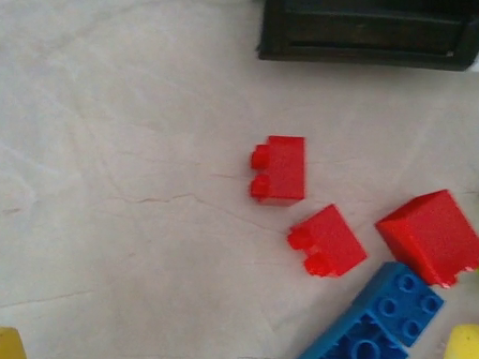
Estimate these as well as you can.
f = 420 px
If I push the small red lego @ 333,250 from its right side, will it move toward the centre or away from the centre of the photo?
toward the centre
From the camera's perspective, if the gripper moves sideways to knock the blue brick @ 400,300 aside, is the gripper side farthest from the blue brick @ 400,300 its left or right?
left
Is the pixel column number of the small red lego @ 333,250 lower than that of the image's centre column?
no
